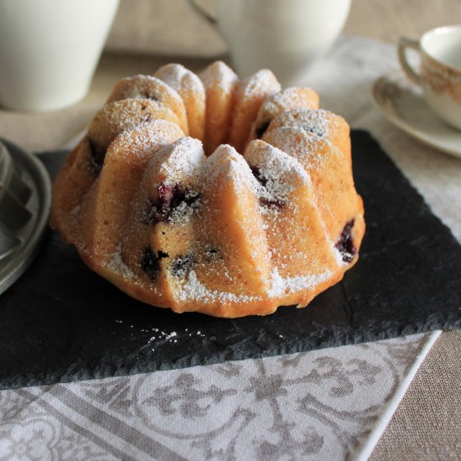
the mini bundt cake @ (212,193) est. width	16.0 cm.
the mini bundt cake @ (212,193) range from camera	46.2 cm.
